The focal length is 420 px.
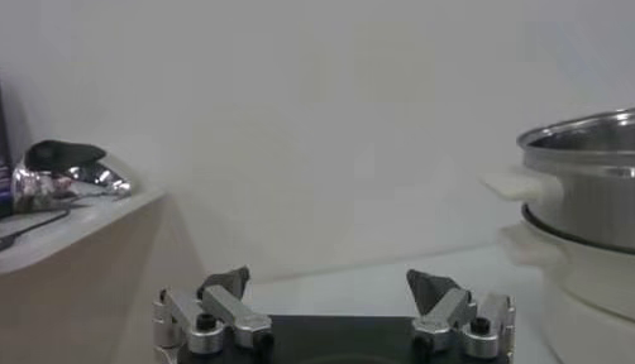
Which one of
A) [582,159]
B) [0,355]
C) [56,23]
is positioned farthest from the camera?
[0,355]

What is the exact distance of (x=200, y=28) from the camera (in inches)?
27.66

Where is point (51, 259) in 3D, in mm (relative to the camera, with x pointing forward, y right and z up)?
(810, -523, -152)

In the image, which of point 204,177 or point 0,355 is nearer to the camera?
point 204,177

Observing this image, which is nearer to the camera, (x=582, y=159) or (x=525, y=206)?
(x=582, y=159)

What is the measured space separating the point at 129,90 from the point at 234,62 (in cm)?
19.8

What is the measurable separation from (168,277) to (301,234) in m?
0.272

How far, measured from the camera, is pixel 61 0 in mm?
715

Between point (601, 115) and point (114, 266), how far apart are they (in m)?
0.822

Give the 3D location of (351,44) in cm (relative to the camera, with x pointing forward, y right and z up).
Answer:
(68.6, 5.5, 22.7)

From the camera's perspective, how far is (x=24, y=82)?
0.748 meters

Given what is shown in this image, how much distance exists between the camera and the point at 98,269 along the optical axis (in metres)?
0.804

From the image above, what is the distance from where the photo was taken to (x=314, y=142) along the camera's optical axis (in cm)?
71.9

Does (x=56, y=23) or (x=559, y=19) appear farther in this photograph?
(x=56, y=23)

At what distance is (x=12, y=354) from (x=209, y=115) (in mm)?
668

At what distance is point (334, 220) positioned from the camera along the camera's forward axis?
0.740 m

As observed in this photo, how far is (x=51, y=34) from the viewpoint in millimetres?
728

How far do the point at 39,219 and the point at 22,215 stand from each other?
11.6cm

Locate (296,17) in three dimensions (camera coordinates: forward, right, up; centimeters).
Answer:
(68.6, -3.5, 27.4)

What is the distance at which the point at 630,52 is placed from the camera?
0.647 m

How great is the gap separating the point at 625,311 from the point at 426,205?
40.8 centimetres

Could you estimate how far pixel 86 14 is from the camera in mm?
716

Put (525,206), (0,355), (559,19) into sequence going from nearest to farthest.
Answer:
(525,206)
(559,19)
(0,355)
